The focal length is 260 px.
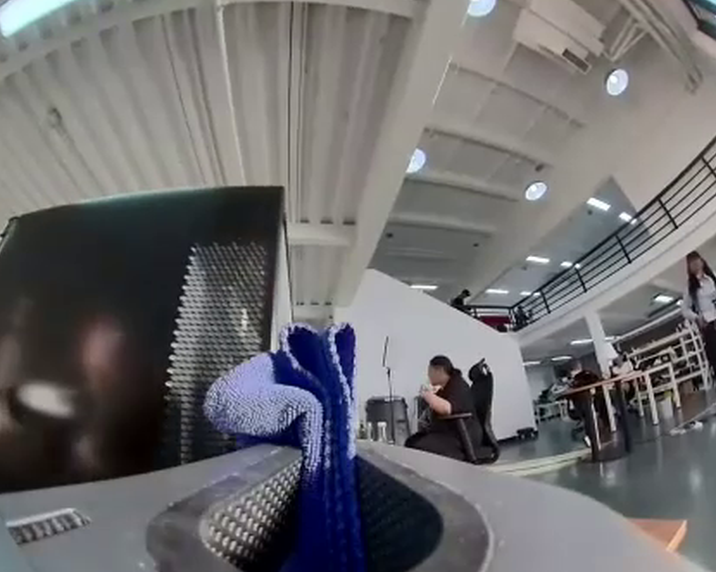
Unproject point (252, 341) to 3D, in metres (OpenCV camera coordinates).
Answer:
(-0.067, 0.035, 0.154)

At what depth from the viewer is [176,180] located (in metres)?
1.91

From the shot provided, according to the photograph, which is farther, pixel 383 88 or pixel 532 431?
pixel 532 431

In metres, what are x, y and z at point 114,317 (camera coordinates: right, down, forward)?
(-0.174, 0.019, 0.140)

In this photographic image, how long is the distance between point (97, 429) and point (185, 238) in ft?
0.51

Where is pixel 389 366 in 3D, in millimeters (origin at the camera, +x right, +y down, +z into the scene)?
(470, 1169, 3710)

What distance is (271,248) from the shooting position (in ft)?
0.64

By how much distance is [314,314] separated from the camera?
4.32 metres

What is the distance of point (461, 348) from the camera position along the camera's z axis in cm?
447.1

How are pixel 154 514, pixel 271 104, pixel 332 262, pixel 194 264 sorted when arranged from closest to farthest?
pixel 154 514 < pixel 194 264 < pixel 271 104 < pixel 332 262

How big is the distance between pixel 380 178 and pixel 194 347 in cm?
204.8

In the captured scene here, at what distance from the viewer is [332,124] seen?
1.78 m

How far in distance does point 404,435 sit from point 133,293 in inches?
144.55

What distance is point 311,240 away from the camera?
260.2 cm

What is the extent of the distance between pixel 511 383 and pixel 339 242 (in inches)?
174.32

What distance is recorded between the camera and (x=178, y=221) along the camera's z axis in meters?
0.19

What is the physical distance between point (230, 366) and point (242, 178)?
233.2cm

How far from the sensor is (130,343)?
5.29 inches

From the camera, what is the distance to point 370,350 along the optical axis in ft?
12.28

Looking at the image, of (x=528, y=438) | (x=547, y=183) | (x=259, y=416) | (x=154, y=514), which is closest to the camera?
(x=154, y=514)

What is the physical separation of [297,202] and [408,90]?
4.554 feet

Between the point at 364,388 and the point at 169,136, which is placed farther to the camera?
the point at 364,388

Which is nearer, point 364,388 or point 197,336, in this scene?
point 197,336
